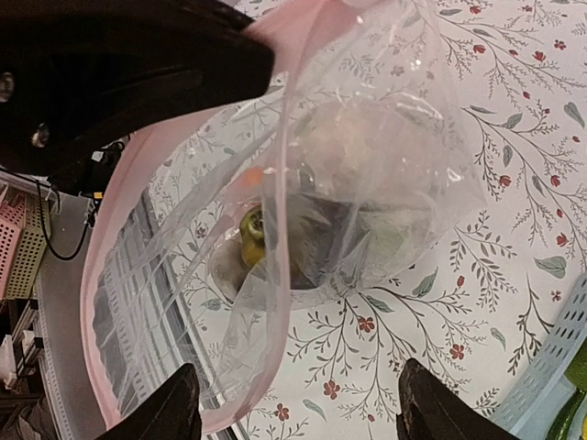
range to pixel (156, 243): 42.8cm
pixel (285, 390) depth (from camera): 28.8cm
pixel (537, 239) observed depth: 21.8cm
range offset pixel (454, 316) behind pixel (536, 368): 6.6cm
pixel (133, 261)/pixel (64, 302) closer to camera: Pixel (133, 261)
